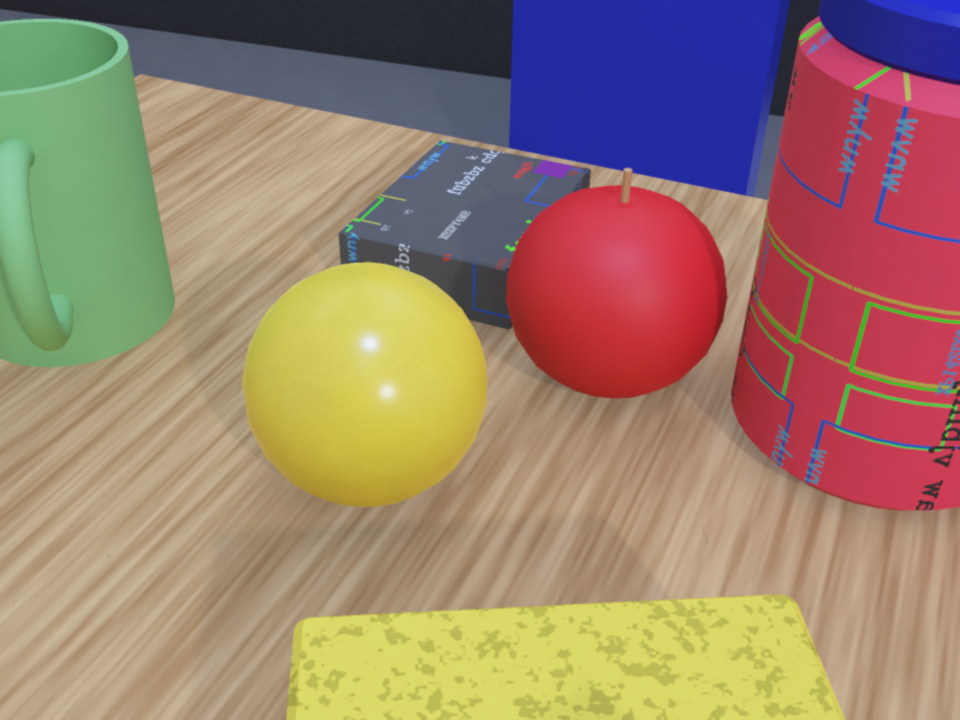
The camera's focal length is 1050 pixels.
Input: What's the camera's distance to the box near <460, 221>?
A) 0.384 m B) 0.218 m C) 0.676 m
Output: A
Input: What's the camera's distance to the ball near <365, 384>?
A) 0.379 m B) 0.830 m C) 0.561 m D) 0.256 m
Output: D
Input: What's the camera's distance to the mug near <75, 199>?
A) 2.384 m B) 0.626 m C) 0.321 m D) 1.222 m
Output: C
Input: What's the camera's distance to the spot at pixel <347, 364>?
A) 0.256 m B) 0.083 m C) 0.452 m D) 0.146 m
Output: A
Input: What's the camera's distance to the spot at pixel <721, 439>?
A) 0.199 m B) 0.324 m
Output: B
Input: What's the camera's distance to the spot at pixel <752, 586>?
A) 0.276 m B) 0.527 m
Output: A
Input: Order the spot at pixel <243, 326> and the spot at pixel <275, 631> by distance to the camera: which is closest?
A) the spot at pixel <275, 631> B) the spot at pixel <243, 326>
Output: A
